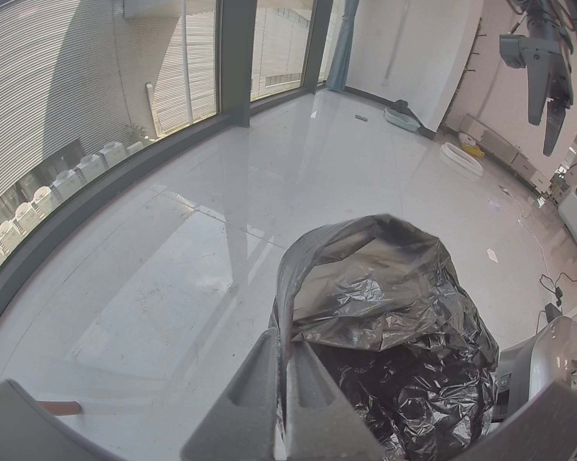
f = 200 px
### Depth to the spot at pixel (147, 110), please.
23.1 inches.

### Measure how far the spot at pixel (340, 117) and the spot at pixel (404, 165) are from each other.
30.8 inches.

### Tell me the distance between the camera and the spot at pixel (213, 306).
15.1 inches.

### How much distance separates the camera from the spot at pixel (340, 117)?
60.6 inches.

